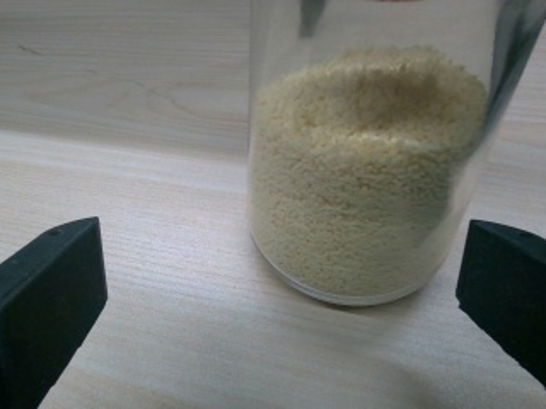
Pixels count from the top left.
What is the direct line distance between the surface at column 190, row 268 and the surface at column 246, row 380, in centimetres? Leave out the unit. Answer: 3.0
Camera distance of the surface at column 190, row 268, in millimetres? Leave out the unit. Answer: 90
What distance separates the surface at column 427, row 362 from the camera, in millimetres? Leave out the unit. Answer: 76
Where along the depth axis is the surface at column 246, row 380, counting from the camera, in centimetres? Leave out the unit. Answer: 7.3
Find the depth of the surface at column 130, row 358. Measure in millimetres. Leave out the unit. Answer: 75
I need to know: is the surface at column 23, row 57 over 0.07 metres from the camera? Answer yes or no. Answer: Yes
